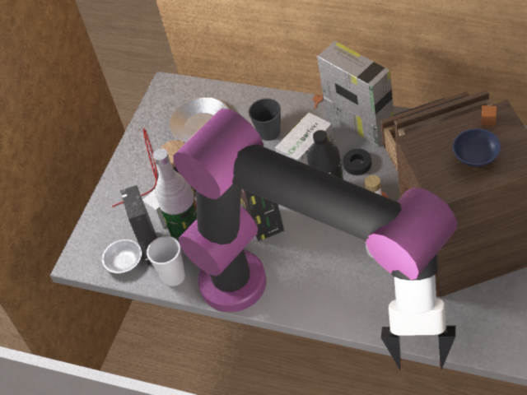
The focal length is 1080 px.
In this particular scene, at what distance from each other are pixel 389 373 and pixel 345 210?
1261 millimetres

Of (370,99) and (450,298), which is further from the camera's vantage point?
(370,99)

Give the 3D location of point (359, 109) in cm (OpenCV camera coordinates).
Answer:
(21.5, -19.7, 241.8)

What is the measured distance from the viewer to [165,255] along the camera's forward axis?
2316 millimetres

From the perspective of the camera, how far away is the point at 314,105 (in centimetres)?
257.5

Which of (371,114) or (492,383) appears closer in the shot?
(371,114)

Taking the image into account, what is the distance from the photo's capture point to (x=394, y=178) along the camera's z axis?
2.409 meters

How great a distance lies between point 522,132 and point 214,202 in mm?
601

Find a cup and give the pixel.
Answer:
(266, 118)

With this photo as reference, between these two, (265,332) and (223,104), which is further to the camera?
(265,332)

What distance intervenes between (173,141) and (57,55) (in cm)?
41.4

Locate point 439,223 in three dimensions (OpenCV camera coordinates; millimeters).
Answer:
(297, 44, 1820)

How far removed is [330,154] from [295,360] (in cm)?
95.6

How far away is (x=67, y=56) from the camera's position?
264.2 cm

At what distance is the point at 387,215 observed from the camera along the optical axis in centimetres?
182.1

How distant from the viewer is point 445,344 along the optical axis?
6.275ft

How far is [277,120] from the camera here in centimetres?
248.4

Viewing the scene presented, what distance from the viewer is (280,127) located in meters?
2.526
